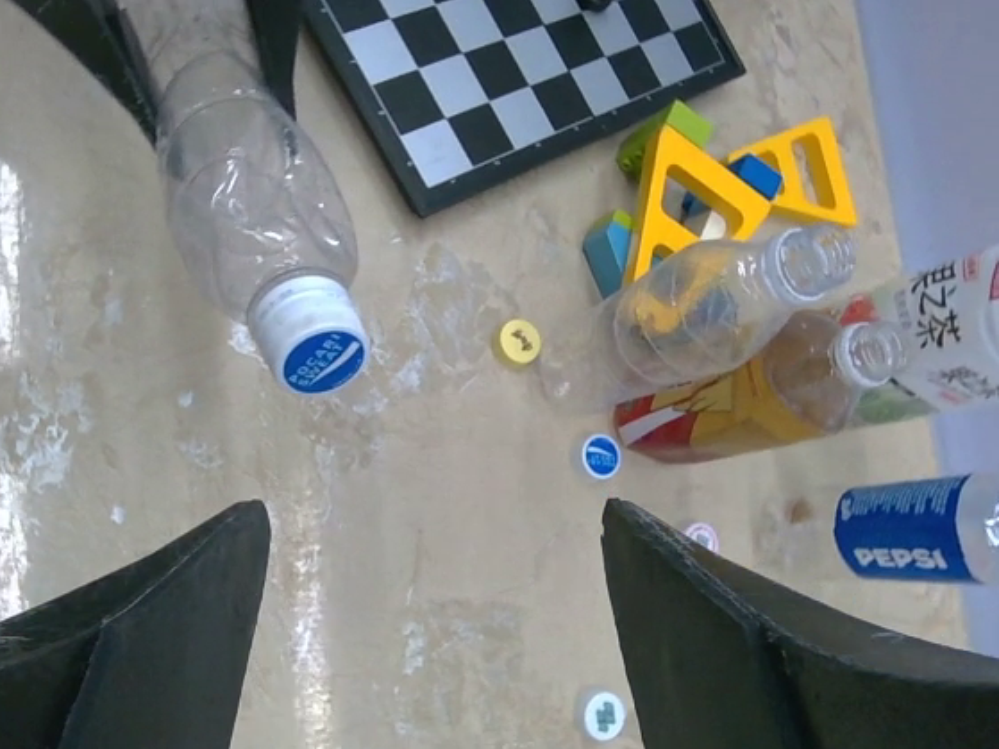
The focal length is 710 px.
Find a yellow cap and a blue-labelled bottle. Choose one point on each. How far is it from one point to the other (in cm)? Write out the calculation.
Yellow cap: at (517, 342), depth ≈ 44.8 cm
Blue-labelled bottle: at (930, 530), depth ≈ 39.0 cm
Difference across the image ≈ 25.2 cm
Depth difference = 44.8 - 39.0 = 5.8 cm
Distance = √(difference across the image² + depth difference²) = √(25.2² + 5.8²) = 25.9 cm
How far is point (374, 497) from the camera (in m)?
0.413
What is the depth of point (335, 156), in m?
0.435
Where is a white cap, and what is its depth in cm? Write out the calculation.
Position in the image: (306, 324)
Edge pixels: (284, 282), (336, 386)
Size in the image = √((336 - 284)² + (386 - 282)²) = 116 px
Real size ≈ 3.3 cm
Distance = focal length · real size / size in the image = 710 · 3.3 / 116 = 20.2 cm
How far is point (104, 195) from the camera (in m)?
0.384
